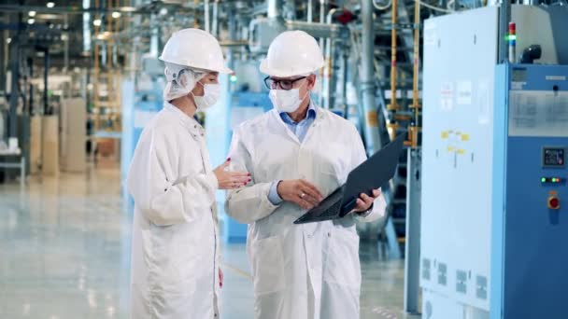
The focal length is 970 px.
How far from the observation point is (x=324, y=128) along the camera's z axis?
416 centimetres

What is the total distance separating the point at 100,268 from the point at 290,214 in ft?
19.7

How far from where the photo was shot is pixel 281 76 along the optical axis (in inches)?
161

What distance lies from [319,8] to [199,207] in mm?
9942

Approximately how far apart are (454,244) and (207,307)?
288 centimetres

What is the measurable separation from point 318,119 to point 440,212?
2634 millimetres

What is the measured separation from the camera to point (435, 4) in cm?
1022

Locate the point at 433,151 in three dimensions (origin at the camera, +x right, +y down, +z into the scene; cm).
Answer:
(104, -6, 673)

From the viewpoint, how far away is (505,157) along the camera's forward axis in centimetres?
567

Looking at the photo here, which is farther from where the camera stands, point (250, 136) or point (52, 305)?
point (52, 305)

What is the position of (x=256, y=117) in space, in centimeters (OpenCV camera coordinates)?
(-12, -18, 424)

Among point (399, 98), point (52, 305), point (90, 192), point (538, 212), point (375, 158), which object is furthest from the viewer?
point (90, 192)

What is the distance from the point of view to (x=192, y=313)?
3.86 metres

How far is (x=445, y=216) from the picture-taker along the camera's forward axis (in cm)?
652

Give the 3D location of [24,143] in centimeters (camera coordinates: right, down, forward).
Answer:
(-563, -35, 2097)

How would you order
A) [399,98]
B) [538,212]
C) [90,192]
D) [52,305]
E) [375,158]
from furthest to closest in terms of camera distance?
1. [90,192]
2. [399,98]
3. [52,305]
4. [538,212]
5. [375,158]

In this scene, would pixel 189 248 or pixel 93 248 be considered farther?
pixel 93 248

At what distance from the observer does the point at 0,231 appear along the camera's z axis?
12477 mm

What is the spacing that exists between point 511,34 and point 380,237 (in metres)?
6.87

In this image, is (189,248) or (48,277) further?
(48,277)

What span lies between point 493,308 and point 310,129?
2281 mm

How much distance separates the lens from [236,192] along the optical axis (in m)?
4.12

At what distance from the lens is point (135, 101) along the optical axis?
16219 millimetres
